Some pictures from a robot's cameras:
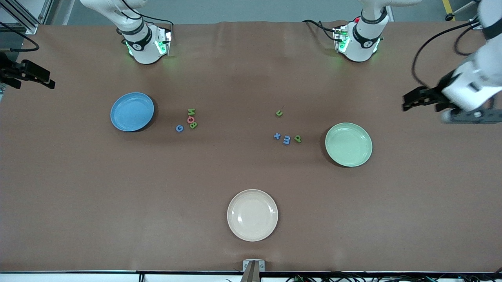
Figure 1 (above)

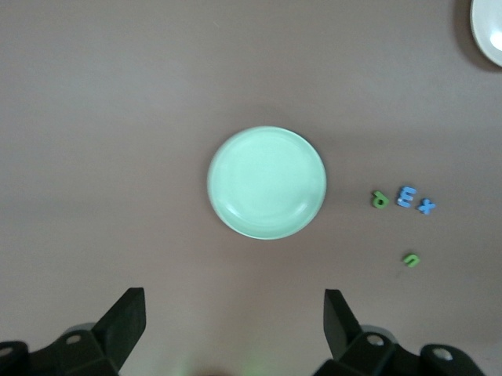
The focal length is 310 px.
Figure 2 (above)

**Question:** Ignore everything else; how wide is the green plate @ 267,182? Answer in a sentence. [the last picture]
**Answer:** The true width of the green plate @ 267,182 is 0.205 metres.

